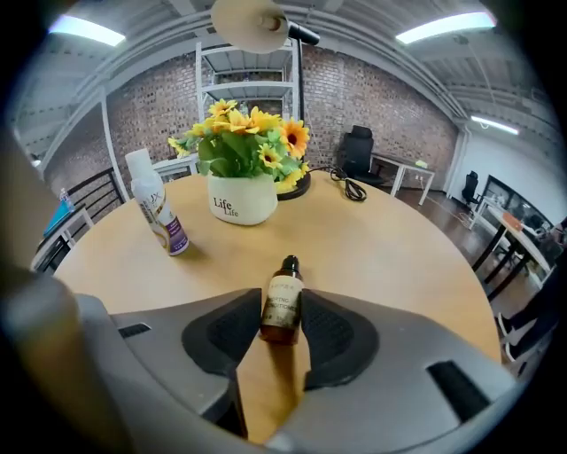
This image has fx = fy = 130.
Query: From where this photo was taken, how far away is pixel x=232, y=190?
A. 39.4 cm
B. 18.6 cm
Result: B
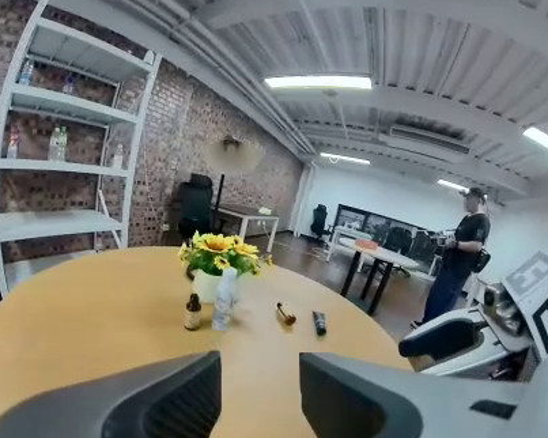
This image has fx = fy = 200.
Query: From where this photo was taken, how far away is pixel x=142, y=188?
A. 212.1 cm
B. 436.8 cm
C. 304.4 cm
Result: A
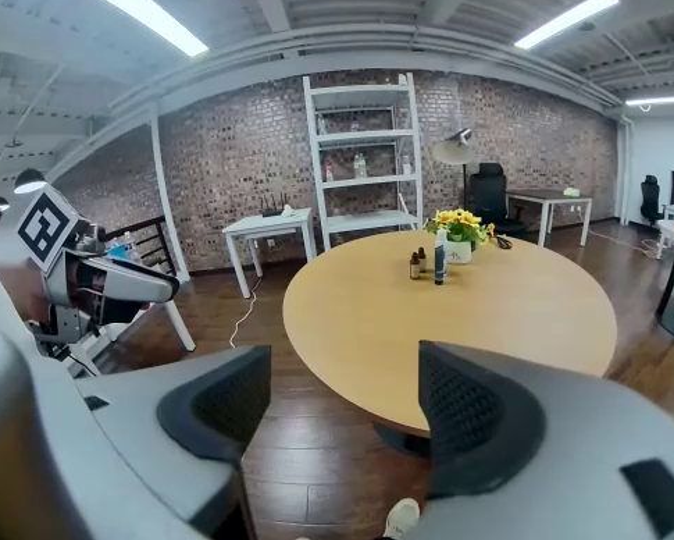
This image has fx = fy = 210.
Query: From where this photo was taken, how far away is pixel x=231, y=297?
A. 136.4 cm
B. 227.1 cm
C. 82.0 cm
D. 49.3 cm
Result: B
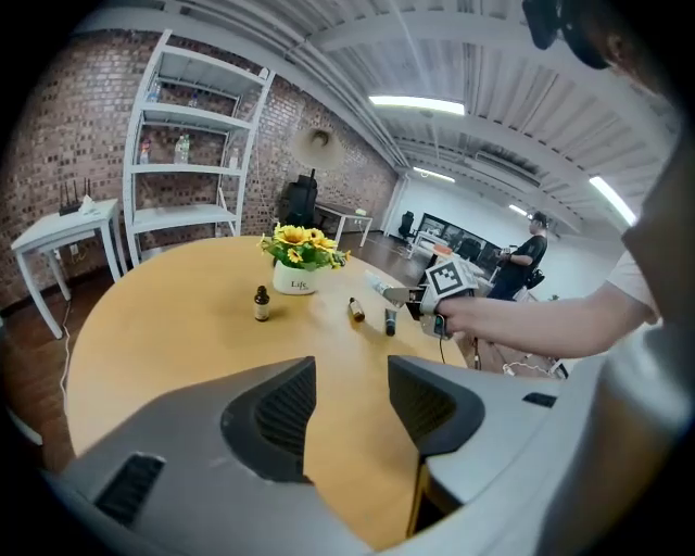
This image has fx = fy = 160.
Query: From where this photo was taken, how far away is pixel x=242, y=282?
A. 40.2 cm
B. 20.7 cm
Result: A
